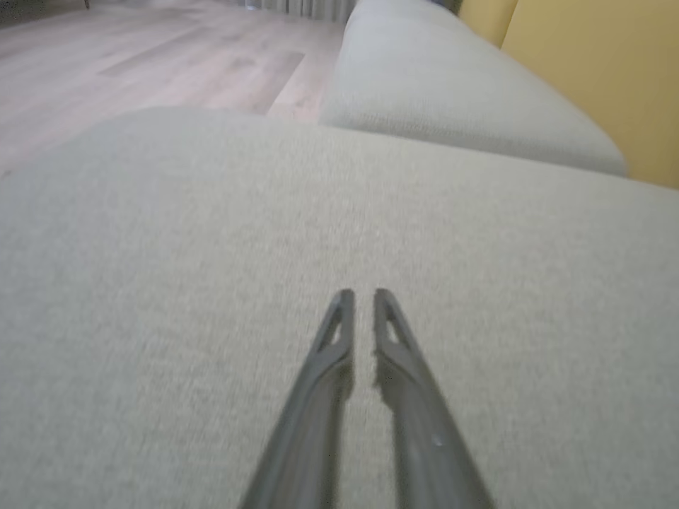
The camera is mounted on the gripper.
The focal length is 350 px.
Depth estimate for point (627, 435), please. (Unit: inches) I'd say 5.8 inches.
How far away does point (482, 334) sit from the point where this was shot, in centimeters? About 18.2 centimeters.
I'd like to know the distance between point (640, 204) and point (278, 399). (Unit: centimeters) Estimated: 38.8 centimeters.
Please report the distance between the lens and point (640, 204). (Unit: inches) That's 12.7 inches.
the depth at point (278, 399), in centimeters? Around 15.1 centimeters.
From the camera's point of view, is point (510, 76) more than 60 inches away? no
